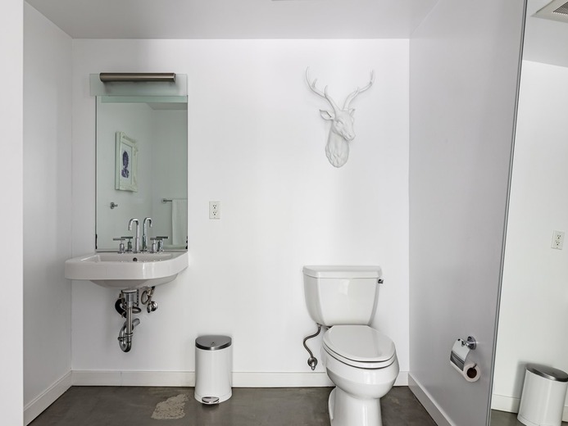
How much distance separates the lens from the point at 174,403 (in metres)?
2.18

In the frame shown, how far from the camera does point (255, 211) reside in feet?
7.90

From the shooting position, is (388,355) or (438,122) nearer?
(388,355)

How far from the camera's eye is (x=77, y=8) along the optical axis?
2.02 metres

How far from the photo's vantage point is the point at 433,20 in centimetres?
209

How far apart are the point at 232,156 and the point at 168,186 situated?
466 mm

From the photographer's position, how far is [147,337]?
2394 mm

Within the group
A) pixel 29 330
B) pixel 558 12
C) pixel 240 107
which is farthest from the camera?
pixel 240 107

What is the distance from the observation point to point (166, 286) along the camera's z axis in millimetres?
2394

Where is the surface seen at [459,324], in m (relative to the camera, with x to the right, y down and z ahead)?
(0.84, 0.53, 1.80)

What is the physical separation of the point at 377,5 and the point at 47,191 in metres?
2.16

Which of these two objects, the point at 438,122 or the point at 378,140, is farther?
the point at 378,140

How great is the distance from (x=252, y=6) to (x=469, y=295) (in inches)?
72.7

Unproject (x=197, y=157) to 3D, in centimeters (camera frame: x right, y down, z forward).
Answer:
(-57, -36, 240)

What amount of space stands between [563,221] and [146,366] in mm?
2361

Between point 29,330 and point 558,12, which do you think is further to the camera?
point 29,330

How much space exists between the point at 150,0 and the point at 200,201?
1.17 metres

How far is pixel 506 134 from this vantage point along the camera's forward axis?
1.45 m

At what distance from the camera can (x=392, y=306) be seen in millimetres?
2447

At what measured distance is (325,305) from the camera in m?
2.21

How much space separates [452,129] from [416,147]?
1.44 ft

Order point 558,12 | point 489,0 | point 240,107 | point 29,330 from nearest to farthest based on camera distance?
point 558,12, point 489,0, point 29,330, point 240,107

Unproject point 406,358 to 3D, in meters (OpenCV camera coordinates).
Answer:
(0.80, 0.95, 2.44)
